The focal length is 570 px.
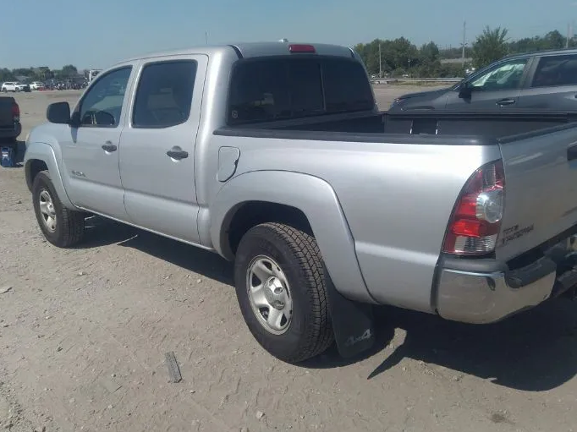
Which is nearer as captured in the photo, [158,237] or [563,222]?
[563,222]

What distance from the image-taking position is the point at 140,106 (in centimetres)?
450

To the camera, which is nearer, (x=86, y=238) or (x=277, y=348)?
(x=277, y=348)

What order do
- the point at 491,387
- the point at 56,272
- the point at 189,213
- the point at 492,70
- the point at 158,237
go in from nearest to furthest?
the point at 491,387, the point at 189,213, the point at 56,272, the point at 158,237, the point at 492,70

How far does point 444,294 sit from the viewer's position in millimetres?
2682

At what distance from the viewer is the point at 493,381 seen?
130 inches

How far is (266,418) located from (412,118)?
2662mm

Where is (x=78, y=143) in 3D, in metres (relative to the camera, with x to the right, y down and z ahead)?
(-1.90, -0.66, 5.17)

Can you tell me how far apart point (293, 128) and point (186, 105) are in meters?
0.78

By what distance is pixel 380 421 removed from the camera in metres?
3.00

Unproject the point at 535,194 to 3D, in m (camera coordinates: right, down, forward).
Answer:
(1.17, -0.10, 2.72)

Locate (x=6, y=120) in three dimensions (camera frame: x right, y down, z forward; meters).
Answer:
(-5.78, -1.96, 11.70)

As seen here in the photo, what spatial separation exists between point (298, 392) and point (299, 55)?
97.1 inches

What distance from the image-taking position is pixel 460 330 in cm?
393

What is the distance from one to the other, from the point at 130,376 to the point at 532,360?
245 centimetres

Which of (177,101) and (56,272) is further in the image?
(56,272)

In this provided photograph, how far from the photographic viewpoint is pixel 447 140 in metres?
2.58

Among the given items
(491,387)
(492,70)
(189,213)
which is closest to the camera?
(491,387)

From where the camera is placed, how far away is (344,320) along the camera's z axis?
3238 mm

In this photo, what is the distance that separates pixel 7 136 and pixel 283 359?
10403 millimetres

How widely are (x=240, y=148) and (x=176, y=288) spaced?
174cm

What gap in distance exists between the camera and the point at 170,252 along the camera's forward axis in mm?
5707

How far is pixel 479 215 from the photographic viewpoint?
252 centimetres
